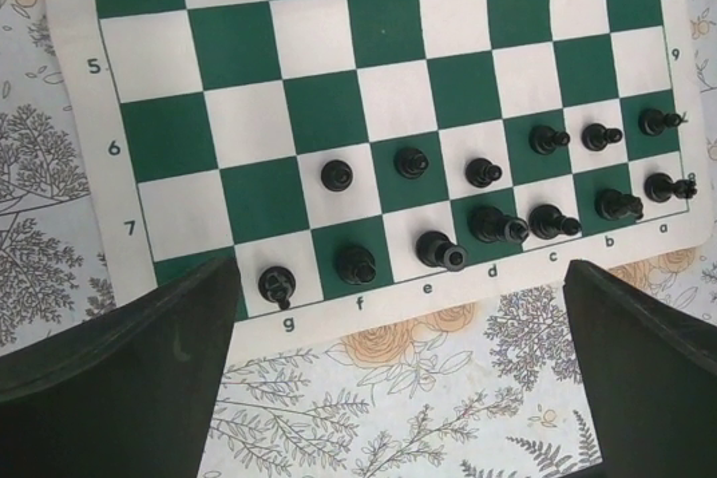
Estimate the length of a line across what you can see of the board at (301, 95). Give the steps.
Real size ≈ 33.1 cm
Edges: (77, 121), (691, 51)
Size in the image = sqrt((691 - 77)^2 + (121 - 51)^2) = 618 px
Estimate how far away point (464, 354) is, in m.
0.31
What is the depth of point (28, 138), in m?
0.25
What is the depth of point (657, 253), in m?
0.34
